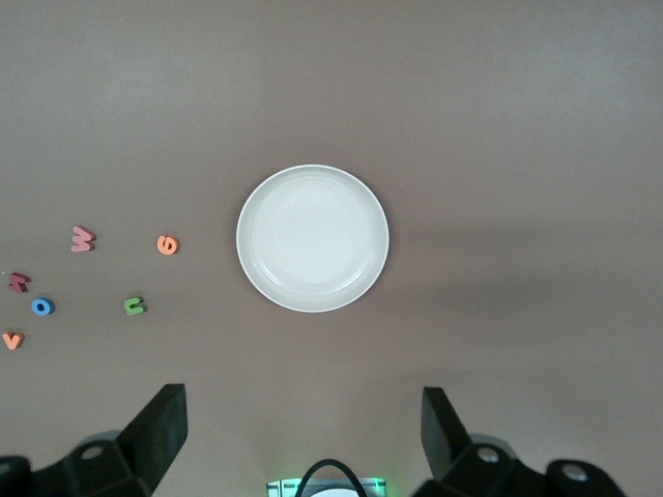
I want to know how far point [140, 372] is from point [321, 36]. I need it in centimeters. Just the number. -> 53.4
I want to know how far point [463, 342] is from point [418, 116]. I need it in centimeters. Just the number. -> 32.9
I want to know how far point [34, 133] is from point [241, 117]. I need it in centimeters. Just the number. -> 26.5
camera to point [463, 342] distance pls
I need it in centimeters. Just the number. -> 59.2
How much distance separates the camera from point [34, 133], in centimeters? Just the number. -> 50.4
